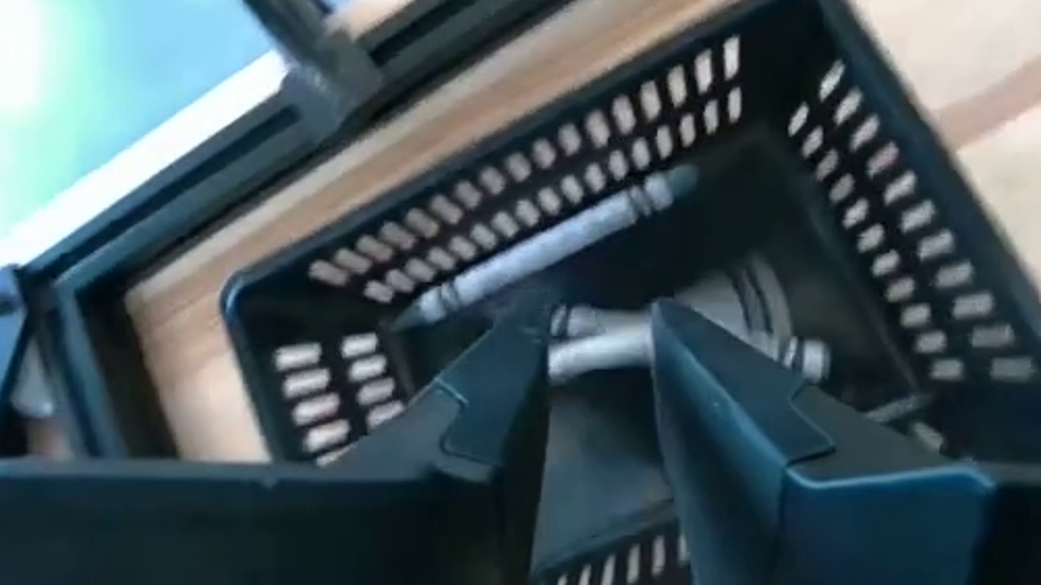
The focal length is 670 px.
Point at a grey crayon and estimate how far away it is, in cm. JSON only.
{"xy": [650, 198], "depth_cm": 18.0}
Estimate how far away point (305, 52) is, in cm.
18.6
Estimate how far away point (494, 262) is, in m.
0.188
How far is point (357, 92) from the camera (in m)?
0.189
